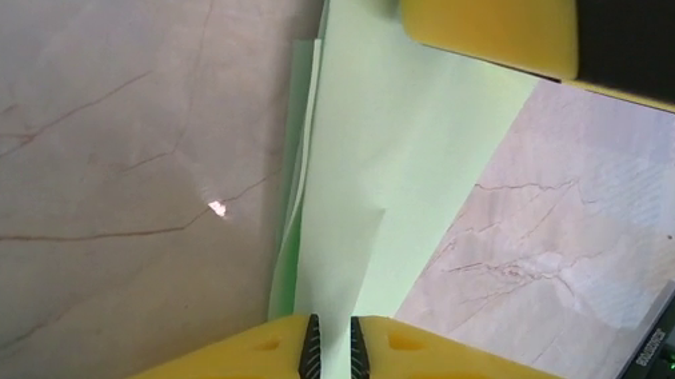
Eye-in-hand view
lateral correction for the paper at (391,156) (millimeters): right: 12
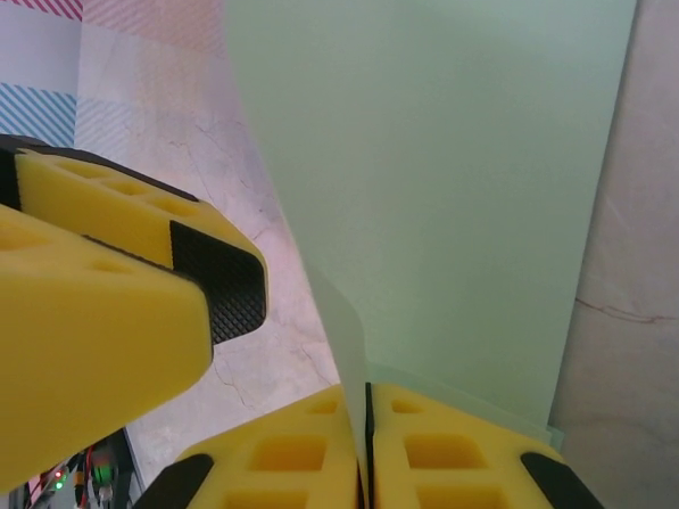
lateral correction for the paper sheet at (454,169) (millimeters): right: 21
